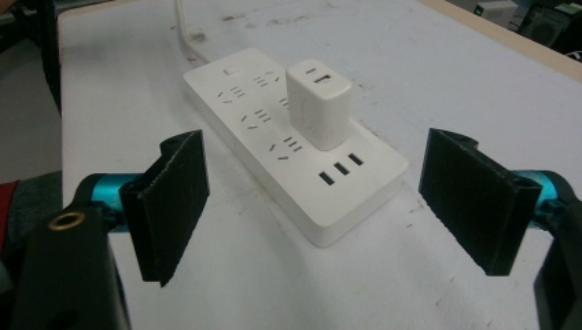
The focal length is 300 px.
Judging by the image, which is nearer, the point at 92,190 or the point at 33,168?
the point at 92,190

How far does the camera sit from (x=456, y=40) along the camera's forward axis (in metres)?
0.383

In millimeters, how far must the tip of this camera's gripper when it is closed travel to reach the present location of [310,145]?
117

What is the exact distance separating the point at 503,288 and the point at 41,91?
1.820 metres

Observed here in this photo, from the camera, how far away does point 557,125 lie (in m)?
0.276

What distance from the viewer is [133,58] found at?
0.373 metres

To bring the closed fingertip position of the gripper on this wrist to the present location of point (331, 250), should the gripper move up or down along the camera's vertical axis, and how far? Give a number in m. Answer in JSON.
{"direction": "down", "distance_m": 0.052}

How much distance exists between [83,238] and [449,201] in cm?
10.1

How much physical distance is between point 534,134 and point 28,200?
0.564 m

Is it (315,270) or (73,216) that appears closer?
(73,216)

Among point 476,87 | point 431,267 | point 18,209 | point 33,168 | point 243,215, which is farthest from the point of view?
point 33,168

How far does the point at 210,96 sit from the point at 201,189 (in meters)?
0.174

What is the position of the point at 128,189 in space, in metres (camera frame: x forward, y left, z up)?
(0.074, 0.040, -0.006)

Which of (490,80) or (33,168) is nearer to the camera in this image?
(490,80)

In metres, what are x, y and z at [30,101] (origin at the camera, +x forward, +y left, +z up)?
(1.346, 1.180, 0.289)

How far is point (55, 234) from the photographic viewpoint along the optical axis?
6.3 cm

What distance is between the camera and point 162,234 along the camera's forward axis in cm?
8.0

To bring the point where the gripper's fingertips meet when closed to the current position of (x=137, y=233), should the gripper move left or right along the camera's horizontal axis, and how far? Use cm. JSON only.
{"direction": "left", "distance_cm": 4.7}

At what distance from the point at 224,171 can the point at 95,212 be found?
0.594ft

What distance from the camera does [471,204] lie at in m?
0.086

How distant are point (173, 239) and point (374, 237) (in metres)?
0.156

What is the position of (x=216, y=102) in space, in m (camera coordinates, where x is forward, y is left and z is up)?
(0.265, 0.066, 0.055)

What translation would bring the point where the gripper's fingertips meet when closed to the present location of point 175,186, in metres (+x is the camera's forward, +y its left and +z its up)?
(-0.023, 0.043, 0.000)

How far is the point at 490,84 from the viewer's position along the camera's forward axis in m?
0.320

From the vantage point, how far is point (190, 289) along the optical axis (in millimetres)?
189

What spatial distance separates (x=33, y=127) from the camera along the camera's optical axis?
1233mm

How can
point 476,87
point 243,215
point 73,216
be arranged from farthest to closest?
1. point 476,87
2. point 243,215
3. point 73,216
